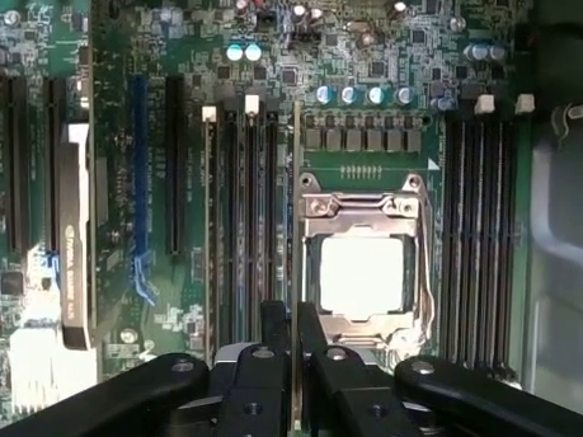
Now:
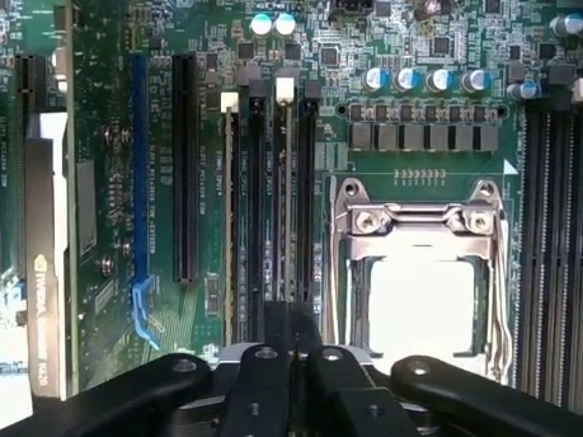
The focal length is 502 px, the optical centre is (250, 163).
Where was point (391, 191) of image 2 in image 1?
[338, 182]
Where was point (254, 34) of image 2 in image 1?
[229, 60]
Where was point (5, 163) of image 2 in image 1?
[34, 160]
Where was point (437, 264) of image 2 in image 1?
[374, 240]
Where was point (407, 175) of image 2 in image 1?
[351, 171]
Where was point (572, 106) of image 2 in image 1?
[475, 116]
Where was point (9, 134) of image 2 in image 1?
[37, 138]
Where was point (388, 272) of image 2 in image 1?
[335, 246]
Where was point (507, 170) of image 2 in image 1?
[431, 166]
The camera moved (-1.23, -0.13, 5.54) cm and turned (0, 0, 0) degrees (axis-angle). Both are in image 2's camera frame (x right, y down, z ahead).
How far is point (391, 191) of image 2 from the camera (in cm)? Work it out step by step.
Match in image 1: (338, 182)
Lens distortion: small
With the camera's turn undone = (338, 182) rotated by (0, 0, 0) degrees = (338, 182)
Parallax in x = 338 - 391 = -53 px
Pixels from centre = 338 - 250 = 88 px
Depth = (focal length * move right - pixels from centre * move ahead) / parallax = (502 * (-1.23) - 88 * 5.54) / (-53) = (-617.46 - 487.52) / (-53) = -1104.98 / (-53) = 20.8 cm
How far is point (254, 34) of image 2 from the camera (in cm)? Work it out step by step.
Match in image 1: (229, 60)
Lens distortion: small
With the camera's turn undone = (229, 60) rotated by (0, 0, 0) degrees = (229, 60)
Parallax in y = 60 - 34 = 26 px
Pixels from centre = 60 - 163 = -103 px
Depth = (focal length * move down - pixels from centre * move ahead) / parallax = (502 * (-0.13) - (-103) * 5.54) / 26 = (-65.26 - (-570.62)) / 26 = 505.36 / 26 = 19.4 cm
